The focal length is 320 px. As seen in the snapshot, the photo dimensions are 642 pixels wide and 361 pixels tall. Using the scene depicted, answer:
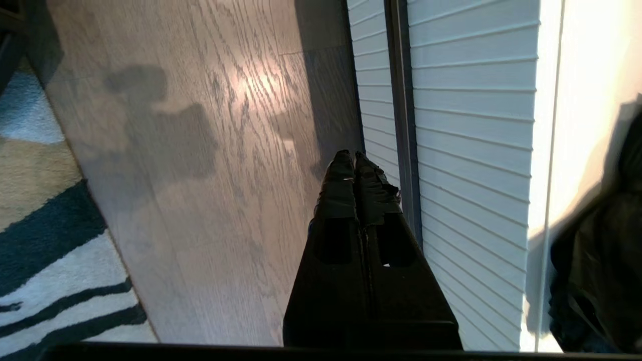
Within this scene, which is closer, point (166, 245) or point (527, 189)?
point (527, 189)

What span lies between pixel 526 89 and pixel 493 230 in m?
0.12

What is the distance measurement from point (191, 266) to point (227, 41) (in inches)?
16.12

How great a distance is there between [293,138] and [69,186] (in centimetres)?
37.4

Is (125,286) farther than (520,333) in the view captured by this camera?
Yes

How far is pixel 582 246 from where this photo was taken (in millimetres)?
238

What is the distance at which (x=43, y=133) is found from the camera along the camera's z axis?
0.48 meters

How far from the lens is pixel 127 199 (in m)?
0.54

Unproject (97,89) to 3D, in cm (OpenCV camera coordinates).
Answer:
(-34.7, -14.4, 48.7)

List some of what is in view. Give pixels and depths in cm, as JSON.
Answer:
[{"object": "handle", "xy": [398, 111], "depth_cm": 36.8}, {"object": "striped rug", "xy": [44, 251], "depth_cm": 52.1}]

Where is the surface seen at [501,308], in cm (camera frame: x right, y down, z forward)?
(16.7, 11.8, 30.1)

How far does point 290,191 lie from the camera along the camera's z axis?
0.63 m

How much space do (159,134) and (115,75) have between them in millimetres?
106

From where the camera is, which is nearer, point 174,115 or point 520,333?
point 520,333

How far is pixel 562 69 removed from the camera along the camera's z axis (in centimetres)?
21.7

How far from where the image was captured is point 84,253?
21.28 inches

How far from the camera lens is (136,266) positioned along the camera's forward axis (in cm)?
57.6

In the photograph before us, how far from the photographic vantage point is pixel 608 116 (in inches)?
9.59
